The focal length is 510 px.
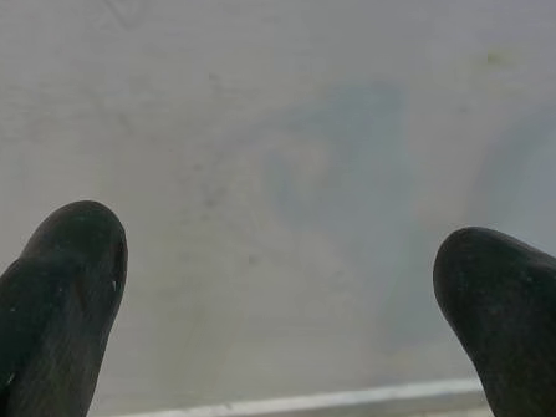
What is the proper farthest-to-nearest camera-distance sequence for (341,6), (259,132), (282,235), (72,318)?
(282,235)
(259,132)
(341,6)
(72,318)

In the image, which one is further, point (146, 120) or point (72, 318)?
point (146, 120)

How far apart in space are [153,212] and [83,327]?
1.118ft

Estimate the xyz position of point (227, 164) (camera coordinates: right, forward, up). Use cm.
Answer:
(-3.9, 38.2, 3.3)

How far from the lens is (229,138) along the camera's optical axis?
1.192ft

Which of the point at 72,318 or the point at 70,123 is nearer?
the point at 72,318

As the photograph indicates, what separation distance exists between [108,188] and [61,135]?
59mm

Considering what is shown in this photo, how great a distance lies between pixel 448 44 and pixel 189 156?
0.192 metres

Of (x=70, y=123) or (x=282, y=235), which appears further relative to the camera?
(x=282, y=235)

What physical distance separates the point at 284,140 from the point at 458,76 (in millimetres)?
127

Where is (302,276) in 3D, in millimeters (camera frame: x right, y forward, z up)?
(25, 509, -69)

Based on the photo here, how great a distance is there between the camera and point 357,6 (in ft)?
0.984

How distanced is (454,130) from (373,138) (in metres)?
0.062

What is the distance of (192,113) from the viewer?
34.3cm

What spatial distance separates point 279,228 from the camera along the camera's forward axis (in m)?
0.448

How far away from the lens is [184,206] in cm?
40.9

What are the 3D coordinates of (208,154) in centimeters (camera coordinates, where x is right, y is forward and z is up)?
(-5.2, 37.2, 3.9)

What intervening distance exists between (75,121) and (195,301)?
9.69 inches

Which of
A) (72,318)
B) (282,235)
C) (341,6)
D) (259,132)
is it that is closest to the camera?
(72,318)

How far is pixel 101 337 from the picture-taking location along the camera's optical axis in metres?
0.085

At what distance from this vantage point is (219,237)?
1.460 feet

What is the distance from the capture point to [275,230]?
0.448m

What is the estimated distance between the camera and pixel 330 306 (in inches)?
22.05
